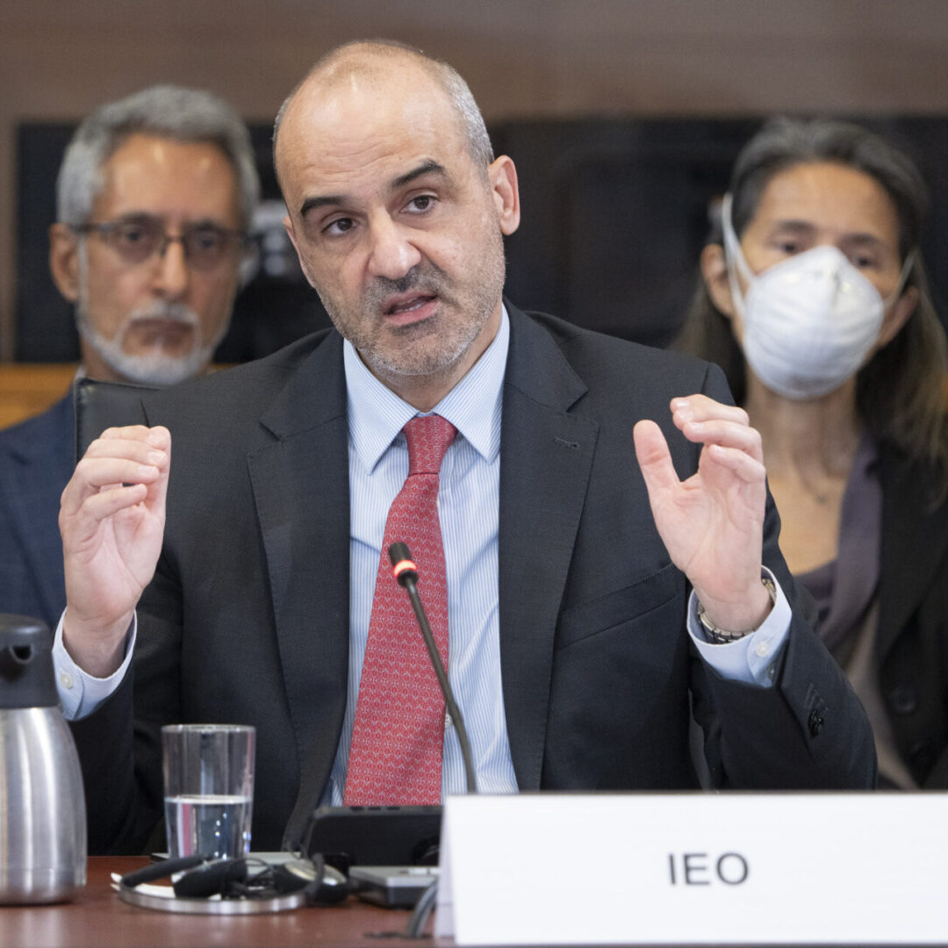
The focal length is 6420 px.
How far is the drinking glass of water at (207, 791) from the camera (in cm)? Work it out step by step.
Edge pixels: (214, 724), (214, 858)
True span ≈ 8.3 cm
Apparent span = 858 − 724 = 134 px
Depth = focal length × true span ÷ apparent span = 6420 × 8.3 ÷ 134 = 397.7 cm
